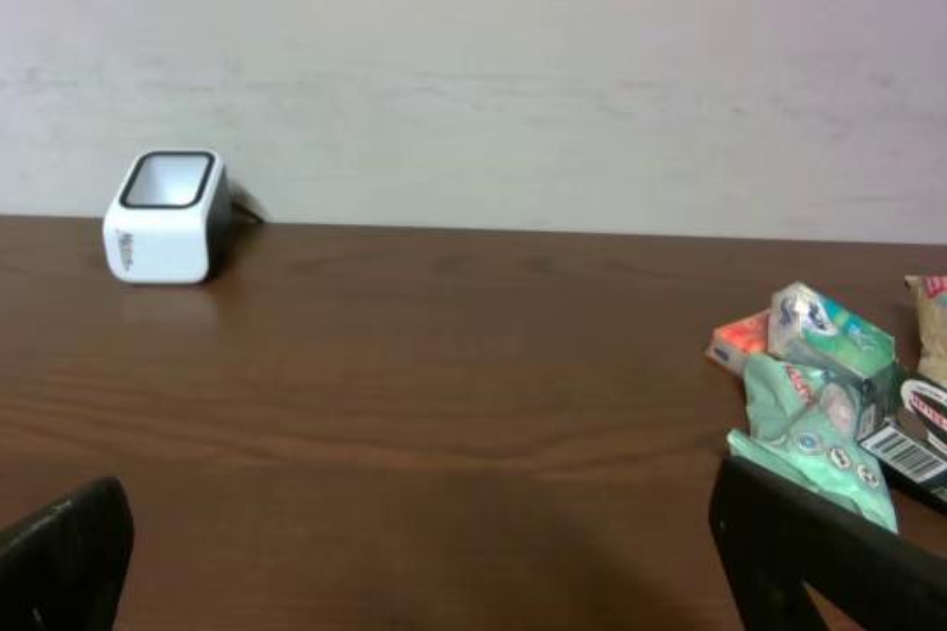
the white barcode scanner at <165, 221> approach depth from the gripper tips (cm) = 38.4
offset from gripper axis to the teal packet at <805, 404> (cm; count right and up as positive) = [22.1, -10.6]
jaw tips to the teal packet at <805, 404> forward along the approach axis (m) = 0.195
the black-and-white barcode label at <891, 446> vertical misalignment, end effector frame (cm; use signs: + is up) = -10.5
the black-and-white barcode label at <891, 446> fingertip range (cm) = 30.5
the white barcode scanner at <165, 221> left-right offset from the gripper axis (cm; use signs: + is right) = -20.3
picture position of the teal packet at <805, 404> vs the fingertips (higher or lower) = higher
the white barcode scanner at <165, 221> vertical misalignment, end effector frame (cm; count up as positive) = -5.4
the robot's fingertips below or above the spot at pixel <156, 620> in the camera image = above
